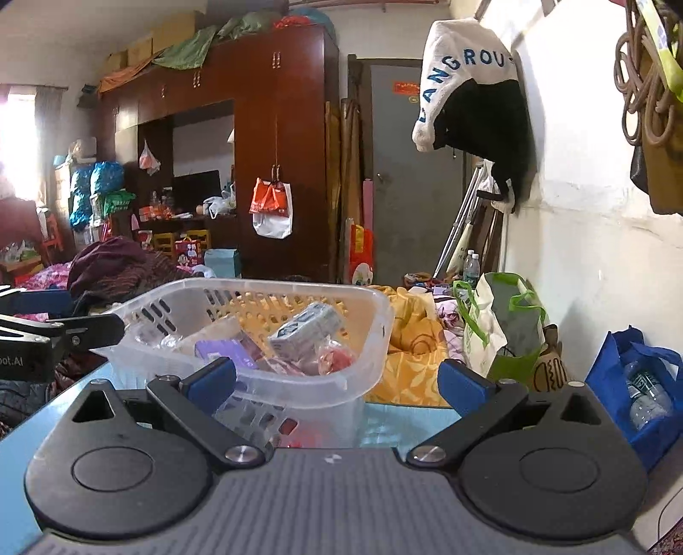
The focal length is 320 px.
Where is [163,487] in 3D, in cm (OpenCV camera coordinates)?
(-3.1, 3.5, 4.1)

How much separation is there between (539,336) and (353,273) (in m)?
2.02

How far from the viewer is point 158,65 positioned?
2195 mm

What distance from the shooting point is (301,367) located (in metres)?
0.28

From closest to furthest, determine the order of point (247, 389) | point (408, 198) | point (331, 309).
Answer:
1. point (247, 389)
2. point (331, 309)
3. point (408, 198)

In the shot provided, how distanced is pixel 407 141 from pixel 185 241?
2.04 meters

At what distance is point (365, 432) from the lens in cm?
30.1

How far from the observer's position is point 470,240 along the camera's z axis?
1.65 meters

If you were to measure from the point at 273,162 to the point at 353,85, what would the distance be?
1061 millimetres

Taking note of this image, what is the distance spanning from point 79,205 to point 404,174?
125.49 inches

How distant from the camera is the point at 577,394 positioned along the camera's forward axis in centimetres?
6.7

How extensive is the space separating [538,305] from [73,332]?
2.785 ft

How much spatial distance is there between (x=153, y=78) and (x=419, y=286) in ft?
10.15

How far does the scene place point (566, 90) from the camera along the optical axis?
2.092ft

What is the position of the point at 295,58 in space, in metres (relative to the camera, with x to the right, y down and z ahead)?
(-0.335, -1.784, 2.028)

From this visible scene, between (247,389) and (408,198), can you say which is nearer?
(247,389)

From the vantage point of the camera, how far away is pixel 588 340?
62.2 centimetres

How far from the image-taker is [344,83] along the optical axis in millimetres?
2466

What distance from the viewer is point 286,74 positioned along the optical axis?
208.6 centimetres

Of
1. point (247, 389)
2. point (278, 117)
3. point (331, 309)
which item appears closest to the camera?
point (247, 389)

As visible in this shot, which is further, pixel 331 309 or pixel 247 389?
pixel 331 309

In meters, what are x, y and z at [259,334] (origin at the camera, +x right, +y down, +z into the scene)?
(-0.095, 0.060, 0.378)

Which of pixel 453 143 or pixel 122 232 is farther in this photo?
pixel 122 232
